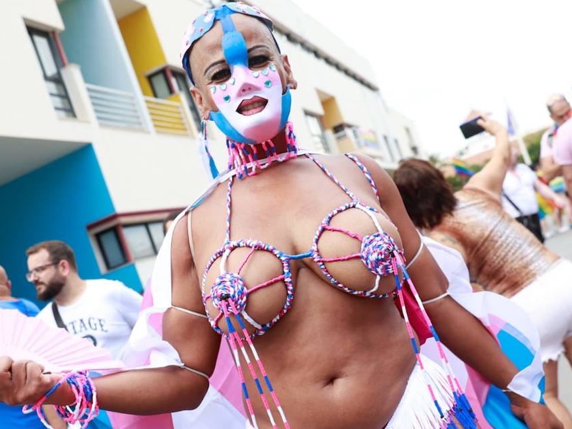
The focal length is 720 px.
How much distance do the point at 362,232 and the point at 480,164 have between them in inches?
1905

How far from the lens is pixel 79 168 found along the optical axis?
11.9 m

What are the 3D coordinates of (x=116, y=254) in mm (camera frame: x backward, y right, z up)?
(-12279, -2920, -682)

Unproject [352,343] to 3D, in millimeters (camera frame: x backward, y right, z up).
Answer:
(-1827, 167, -328)

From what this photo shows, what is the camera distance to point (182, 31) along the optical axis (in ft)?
52.2

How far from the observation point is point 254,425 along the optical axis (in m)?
2.00

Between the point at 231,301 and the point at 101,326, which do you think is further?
the point at 101,326

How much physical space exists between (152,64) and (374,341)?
46.3 ft

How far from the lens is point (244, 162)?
2.10 meters

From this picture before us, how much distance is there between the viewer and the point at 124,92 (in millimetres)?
13444

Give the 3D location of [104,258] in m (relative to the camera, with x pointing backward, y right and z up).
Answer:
(-12.35, -3.15, -0.76)

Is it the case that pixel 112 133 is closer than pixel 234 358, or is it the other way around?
pixel 234 358

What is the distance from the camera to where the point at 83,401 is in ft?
5.96

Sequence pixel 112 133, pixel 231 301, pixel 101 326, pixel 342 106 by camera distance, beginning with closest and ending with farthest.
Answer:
pixel 231 301 → pixel 101 326 → pixel 112 133 → pixel 342 106

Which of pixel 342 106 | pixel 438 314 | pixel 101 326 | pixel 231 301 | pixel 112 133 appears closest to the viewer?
pixel 231 301

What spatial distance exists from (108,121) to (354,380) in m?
12.2

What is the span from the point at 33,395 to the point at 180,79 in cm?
1456

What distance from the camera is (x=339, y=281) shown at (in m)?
1.81

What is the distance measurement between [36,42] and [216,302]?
35.9 ft

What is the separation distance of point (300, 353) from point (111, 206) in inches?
416

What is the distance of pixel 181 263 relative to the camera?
6.70 feet

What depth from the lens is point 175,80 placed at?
50.7 feet

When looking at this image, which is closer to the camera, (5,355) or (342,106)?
(5,355)
